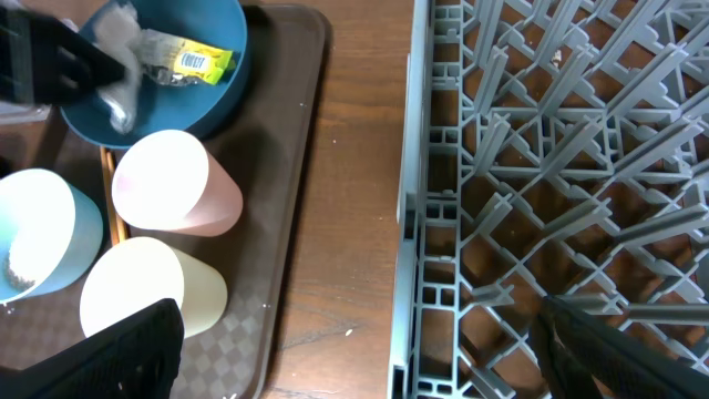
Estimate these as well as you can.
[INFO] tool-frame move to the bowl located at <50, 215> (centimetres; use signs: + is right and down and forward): (-29.9, 9.1, 23.8)
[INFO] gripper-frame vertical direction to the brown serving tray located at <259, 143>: down
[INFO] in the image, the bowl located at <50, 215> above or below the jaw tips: above
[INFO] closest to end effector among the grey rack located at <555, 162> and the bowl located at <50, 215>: grey rack
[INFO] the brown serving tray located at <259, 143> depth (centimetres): 35.3
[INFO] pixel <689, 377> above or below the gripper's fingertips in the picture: below
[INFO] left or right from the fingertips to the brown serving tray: left
